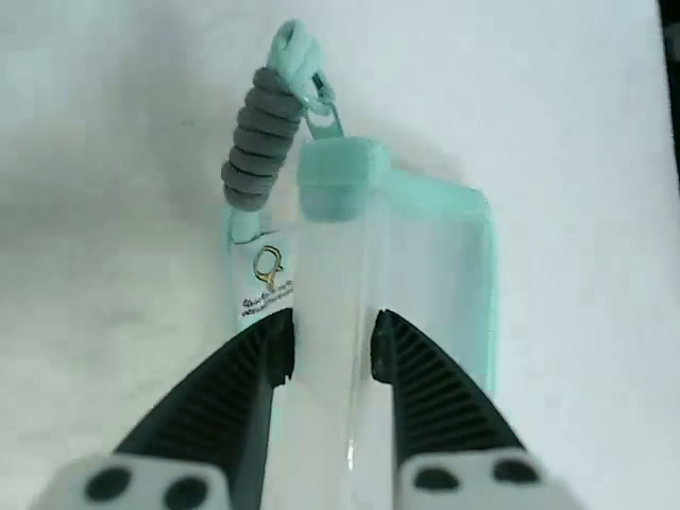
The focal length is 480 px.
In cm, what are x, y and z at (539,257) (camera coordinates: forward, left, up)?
(24.8, -9.8, -0.1)

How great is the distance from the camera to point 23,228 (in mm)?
143

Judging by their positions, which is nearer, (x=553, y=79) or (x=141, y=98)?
(x=141, y=98)

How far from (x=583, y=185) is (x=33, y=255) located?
10.12 inches

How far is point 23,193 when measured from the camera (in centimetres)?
14.3

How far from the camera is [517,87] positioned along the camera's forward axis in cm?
24.2

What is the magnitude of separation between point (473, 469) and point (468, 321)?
0.459ft

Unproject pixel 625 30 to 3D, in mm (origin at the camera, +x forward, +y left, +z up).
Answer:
(282, -162, 132)

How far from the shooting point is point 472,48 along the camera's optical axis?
0.744 feet

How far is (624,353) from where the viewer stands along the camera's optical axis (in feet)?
0.917

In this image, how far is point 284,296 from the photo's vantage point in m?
0.163

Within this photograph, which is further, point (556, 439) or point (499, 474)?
point (556, 439)

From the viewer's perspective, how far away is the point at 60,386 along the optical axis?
147mm

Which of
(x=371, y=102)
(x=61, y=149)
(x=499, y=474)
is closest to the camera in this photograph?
(x=499, y=474)

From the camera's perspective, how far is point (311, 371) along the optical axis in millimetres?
138

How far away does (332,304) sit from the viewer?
135 millimetres

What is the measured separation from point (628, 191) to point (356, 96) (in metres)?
0.184

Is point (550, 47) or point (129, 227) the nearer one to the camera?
point (129, 227)

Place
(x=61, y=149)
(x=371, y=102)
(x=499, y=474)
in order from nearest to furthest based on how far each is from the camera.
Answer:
(x=499, y=474)
(x=61, y=149)
(x=371, y=102)

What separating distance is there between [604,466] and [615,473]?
1.2 centimetres

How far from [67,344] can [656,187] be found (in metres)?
0.319

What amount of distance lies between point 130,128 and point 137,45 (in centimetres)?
2.7

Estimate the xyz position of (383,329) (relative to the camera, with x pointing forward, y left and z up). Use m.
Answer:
(0.126, -0.009, -0.020)
